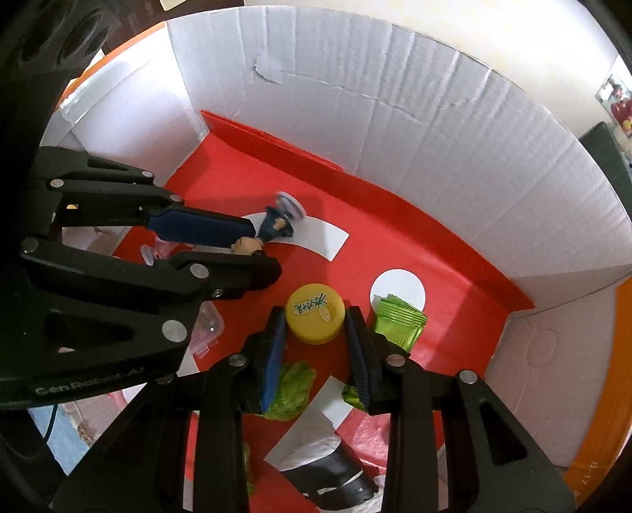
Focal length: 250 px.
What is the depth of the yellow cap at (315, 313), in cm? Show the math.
True span ≈ 3.0 cm
Opposite edges: (312, 283), (319, 344)
Span in the image = √((319 − 312)² + (344 − 283)²) = 61 px
Distance = focal length × true span / span in the image = 250 × 3.0 / 61 = 12.3 cm
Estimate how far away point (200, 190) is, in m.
0.160
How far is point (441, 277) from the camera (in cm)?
13.4
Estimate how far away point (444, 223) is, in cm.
11.8
